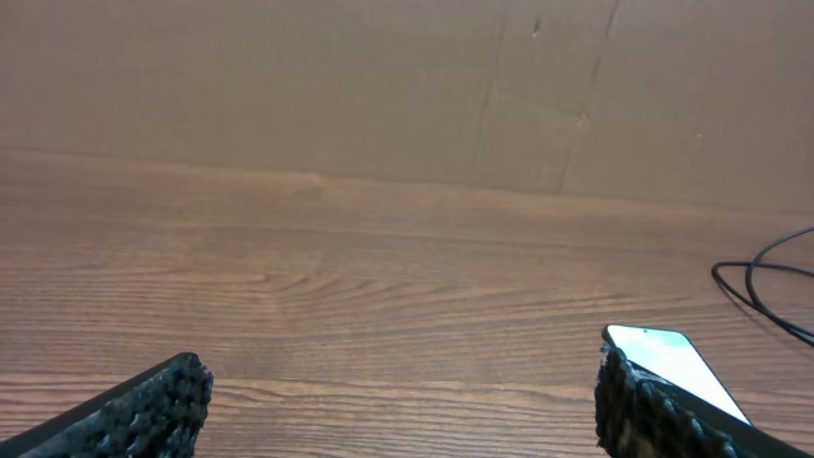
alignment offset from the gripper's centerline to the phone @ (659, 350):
Right: 8.5 inches, down: 6.9 inches
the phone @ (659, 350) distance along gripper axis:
7.9 inches
